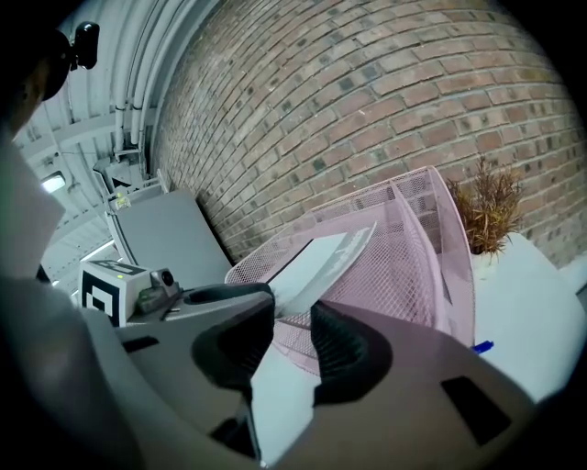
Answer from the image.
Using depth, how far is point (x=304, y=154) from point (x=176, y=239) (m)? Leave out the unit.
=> 0.793
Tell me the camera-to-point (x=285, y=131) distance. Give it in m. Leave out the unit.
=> 0.407
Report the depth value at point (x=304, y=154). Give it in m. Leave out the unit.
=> 0.417
